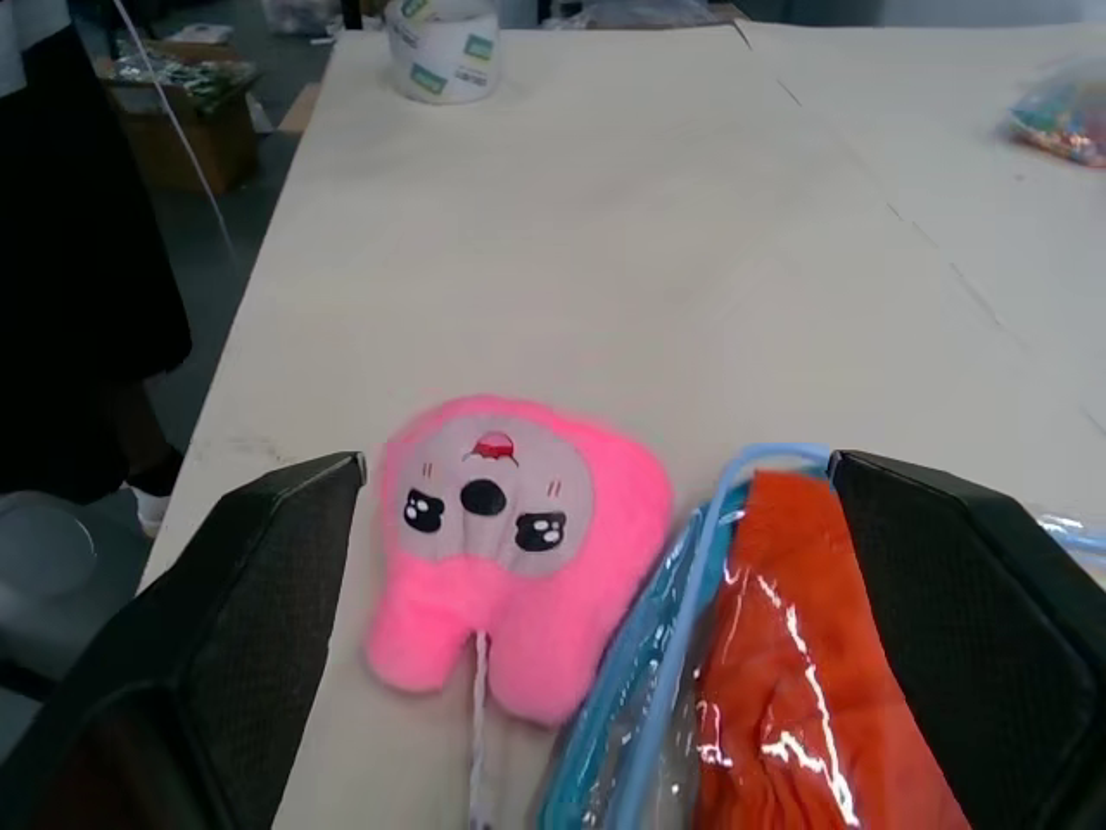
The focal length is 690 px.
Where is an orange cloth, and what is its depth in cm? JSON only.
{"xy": [813, 742], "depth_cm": 17.2}
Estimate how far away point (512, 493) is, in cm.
20.0
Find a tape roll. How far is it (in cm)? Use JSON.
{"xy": [443, 42], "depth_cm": 50.8}
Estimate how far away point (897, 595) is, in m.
0.08
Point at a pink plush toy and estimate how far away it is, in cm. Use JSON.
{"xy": [524, 514], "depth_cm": 19.8}
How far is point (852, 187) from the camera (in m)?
0.45
